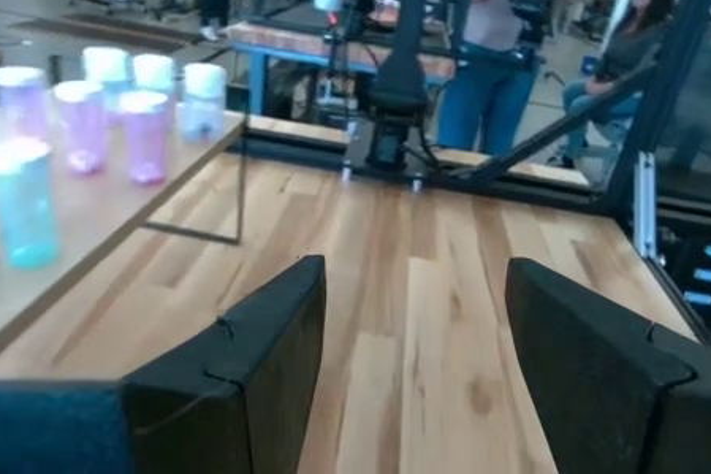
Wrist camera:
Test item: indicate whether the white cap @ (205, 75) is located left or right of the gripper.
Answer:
left
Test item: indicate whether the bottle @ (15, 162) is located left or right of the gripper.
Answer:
left
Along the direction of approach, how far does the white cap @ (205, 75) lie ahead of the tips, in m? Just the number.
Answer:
0.354
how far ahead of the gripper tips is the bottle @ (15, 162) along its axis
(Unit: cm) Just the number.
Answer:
13.5
